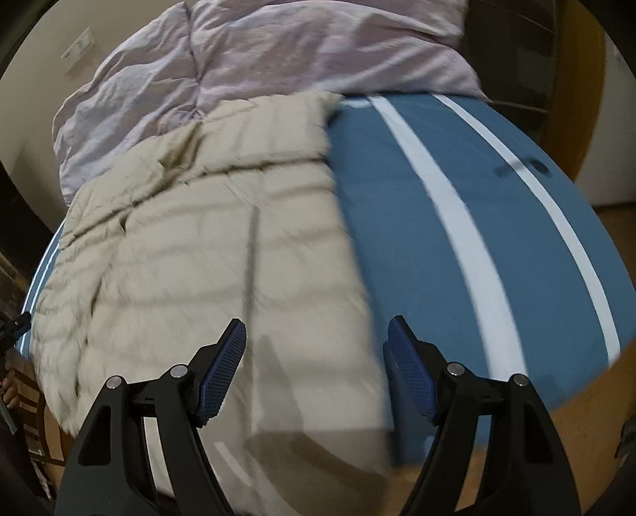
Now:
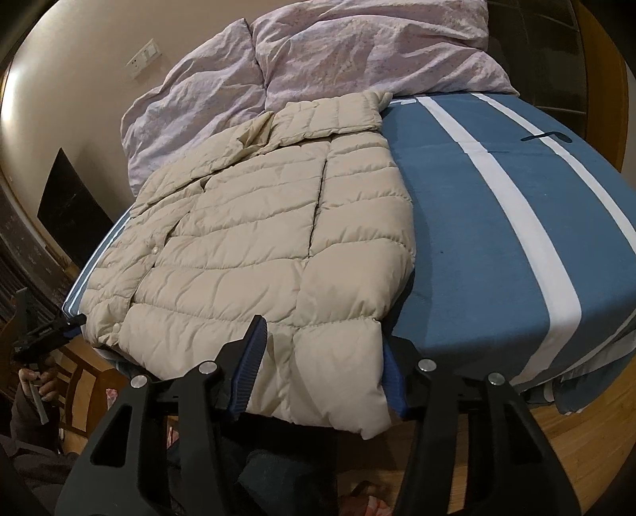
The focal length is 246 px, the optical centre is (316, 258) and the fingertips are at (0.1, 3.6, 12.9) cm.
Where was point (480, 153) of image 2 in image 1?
[447, 196]
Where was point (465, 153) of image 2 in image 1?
[429, 197]
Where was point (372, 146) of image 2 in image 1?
[314, 187]
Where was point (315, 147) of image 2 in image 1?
[245, 181]
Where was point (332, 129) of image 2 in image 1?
[265, 156]
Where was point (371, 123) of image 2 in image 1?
[314, 148]
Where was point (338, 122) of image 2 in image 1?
[274, 146]
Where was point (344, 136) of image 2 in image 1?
[280, 166]
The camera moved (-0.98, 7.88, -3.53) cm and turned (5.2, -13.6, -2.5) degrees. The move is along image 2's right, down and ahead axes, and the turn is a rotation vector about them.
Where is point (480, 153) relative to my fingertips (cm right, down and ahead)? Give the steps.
In image 1: (447, 196)
Lens distortion: too large to triangulate
Estimated depth ≈ 20.1 cm
Right of the camera ≈ 17.4 cm
Down from the camera ≈ -11.2 cm
From the fingertips = (right, down, depth) − fingertips = (17.4, -11.2, 20.1) − (0.1, 3.6, 12.9) = (17.3, -14.8, 7.2) cm
Between the fingers? no
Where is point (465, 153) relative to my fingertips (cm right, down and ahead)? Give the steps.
In image 1: (429, 197)
Lens distortion: too large to triangulate
Estimated depth ≈ 20.9 cm
Right of the camera ≈ 15.8 cm
Down from the camera ≈ -11.2 cm
From the fingertips = (right, down, depth) − fingertips = (15.8, -11.2, 20.9) − (0.1, 3.6, 12.9) = (15.7, -14.8, 8.0) cm
Between the fingers? no
